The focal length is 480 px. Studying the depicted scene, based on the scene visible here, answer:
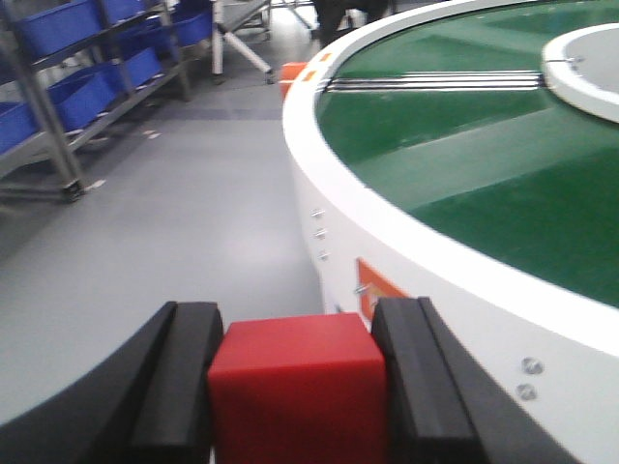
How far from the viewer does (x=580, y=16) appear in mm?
1401

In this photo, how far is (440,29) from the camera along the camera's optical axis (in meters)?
1.48

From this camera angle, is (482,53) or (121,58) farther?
(121,58)

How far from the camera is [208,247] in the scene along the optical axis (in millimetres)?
2051

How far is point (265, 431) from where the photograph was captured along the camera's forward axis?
10.2 cm

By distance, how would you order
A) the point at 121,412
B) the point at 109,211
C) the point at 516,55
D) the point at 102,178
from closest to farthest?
1. the point at 121,412
2. the point at 516,55
3. the point at 109,211
4. the point at 102,178

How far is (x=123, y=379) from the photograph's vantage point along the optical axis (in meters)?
0.09

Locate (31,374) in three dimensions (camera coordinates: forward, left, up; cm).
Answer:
(157.0, 87.2, -53.1)

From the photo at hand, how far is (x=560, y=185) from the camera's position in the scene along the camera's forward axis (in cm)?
69.8

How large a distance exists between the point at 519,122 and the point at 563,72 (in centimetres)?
17.3

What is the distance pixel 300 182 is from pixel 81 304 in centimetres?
142.0

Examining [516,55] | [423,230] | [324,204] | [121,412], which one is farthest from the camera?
[516,55]

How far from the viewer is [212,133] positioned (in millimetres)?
3093

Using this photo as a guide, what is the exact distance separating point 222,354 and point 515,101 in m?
1.00

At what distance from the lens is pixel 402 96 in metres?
1.06

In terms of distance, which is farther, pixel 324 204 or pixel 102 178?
pixel 102 178

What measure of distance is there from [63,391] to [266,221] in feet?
6.84

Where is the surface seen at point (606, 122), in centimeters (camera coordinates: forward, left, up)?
(83.8, -53.7, 15.7)

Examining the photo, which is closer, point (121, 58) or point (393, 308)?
point (393, 308)

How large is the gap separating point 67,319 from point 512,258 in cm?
166.4

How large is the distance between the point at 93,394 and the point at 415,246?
0.52 meters

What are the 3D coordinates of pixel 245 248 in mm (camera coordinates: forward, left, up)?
(2013, 226, -156)

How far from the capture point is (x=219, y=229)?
2159 millimetres
